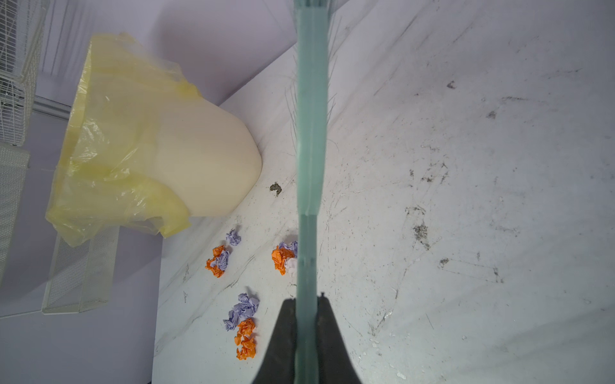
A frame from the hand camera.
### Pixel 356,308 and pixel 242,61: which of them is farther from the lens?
pixel 242,61

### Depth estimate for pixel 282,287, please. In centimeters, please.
37 centimeters

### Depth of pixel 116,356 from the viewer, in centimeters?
61 centimeters

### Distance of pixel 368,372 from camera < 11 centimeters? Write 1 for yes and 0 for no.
0

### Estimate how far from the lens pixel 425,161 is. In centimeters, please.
26 centimeters

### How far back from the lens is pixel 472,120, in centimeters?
24 centimeters

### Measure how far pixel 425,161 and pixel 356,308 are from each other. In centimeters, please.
20 centimeters

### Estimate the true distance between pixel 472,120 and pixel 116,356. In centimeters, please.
96 centimeters

